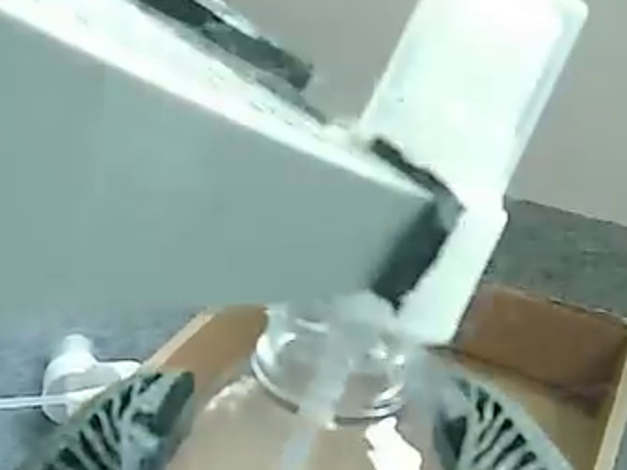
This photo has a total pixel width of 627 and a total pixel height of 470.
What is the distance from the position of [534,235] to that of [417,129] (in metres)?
0.391

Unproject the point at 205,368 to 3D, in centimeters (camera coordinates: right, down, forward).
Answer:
(-4.1, 5.1, 32.3)

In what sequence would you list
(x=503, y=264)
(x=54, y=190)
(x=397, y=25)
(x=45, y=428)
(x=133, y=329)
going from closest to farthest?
(x=54, y=190)
(x=45, y=428)
(x=133, y=329)
(x=503, y=264)
(x=397, y=25)

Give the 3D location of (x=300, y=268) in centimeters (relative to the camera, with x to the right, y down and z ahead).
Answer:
(-0.1, 0.3, 7.7)

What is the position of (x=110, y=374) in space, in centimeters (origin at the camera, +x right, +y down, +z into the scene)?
(-7.3, 5.0, 30.6)

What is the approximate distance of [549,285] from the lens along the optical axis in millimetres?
427

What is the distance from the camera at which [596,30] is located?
442mm

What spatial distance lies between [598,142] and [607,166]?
0.049 feet

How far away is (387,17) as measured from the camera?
1.639 feet

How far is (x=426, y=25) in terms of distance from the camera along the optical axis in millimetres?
93

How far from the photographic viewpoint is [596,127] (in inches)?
18.22

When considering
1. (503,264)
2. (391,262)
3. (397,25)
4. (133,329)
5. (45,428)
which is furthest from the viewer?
(397,25)

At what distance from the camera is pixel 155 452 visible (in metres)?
0.106

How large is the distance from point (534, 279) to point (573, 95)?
11.0 cm

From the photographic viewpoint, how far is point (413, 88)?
0.310 ft

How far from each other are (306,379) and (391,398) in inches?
0.42

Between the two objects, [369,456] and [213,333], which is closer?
[369,456]

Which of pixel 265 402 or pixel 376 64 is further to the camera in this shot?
pixel 376 64

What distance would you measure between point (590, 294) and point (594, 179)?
0.280 feet

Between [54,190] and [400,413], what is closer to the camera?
[54,190]

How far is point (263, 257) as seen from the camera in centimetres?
7.2

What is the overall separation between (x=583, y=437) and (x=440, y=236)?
0.271 metres

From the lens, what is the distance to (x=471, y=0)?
91 mm
